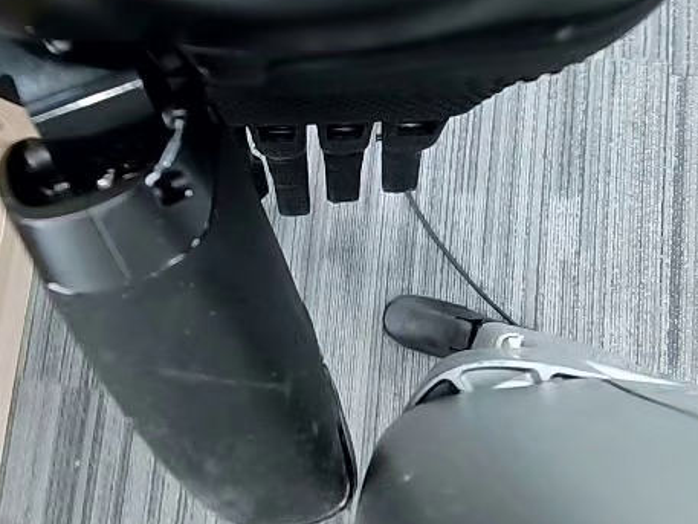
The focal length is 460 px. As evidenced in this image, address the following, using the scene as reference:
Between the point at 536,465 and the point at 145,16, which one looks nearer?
the point at 145,16

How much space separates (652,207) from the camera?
1.835ft

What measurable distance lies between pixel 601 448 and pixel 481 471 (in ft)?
0.09

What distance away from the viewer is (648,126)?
0.56m

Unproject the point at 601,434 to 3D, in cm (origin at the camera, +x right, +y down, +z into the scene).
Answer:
(5.6, 3.9, 11.4)

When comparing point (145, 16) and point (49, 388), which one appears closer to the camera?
point (145, 16)

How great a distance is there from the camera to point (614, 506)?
0.09 m

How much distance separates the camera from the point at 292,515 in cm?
9.5

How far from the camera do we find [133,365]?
0.197 ft

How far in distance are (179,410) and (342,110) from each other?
5.0 centimetres

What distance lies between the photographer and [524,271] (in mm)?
561

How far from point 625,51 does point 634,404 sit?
22.62 inches

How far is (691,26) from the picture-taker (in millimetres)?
558

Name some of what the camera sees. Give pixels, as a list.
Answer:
- grey carpet (599, 162)

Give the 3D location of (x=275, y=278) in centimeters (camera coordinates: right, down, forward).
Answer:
(-1.2, 0.3, 7.2)

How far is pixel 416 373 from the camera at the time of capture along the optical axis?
0.56 metres

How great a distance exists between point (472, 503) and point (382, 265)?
47.6 cm

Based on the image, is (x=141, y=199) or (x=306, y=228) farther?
(x=306, y=228)
